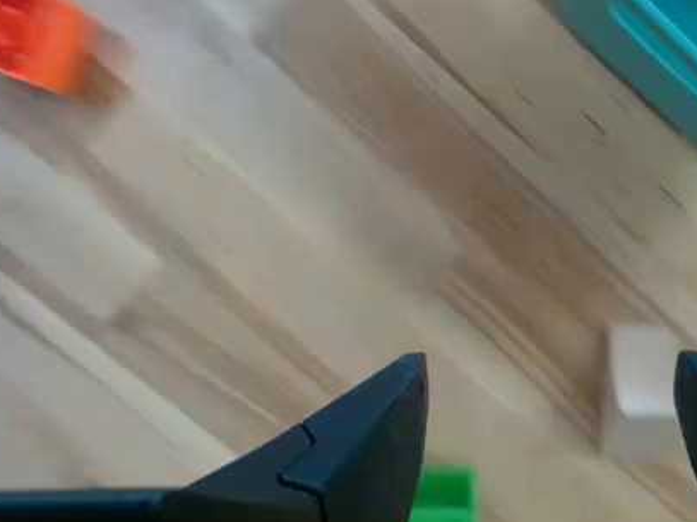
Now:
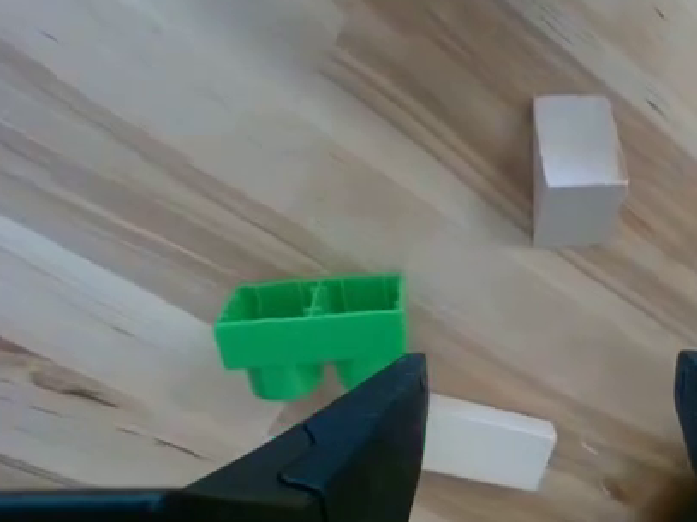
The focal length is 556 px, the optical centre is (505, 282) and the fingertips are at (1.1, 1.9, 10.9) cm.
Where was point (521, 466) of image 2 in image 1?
out of view
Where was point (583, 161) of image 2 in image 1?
[648, 387]
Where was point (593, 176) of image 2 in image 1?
[660, 405]
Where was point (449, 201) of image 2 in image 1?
[526, 407]
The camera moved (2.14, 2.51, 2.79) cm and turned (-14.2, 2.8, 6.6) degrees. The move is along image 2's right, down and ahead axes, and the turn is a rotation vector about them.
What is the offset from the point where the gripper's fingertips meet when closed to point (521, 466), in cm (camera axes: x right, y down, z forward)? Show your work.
Match in image 1: out of view, so can't triangulate
Depth by eye ≈ 23.9 cm
Right of the camera = (x - centre x) × depth / focal length = (521 - 505) × 23.9 / 556 = 0.7 cm
Down from the camera = (y - centre y) × depth / focal length = (466 - 282) × 23.9 / 556 = 7.9 cm
Offset = (right, down, depth) - fingertips = (0.7, 7.9, 23.9) - (1.1, 1.9, 10.9) = (-0.4, 6.0, 13.0) cm
Is that point where the fingertips would close? no
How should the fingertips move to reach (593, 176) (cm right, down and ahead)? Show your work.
Match in image 1: (660, 405)
Lens distortion: small
Corrected for the turn = (660, 405) rotated by (14.2, -2.8, -6.6) degrees = (633, 248)
Shift in y = 248 - 176 = 72 px
Pixels from centre = 248 - 282 = -34 px
Depth = (focal length × move down - pixels from centre × move ahead) / shift = (556 × 2.51 - (-34) × 2.79) / 72 = (1395.56 - (-94.86)) / 72 = 1490.42 / 72 = 20.7 cm
Right of the camera = (x - centre x) × depth / focal length = (593 - 505) × 20.7 / 556 = 3.3 cm
Down from the camera = (y - centre y) × depth / focal length = (176 - 282) × 20.7 / 556 = -3.9 cm
Offset = (right, down, depth) - fingertips = (3.3, -3.9, 20.7) - (1.1, 1.9, 10.9) = (2.2, -5.8, 9.8) cm
Is that point where the fingertips would close? no
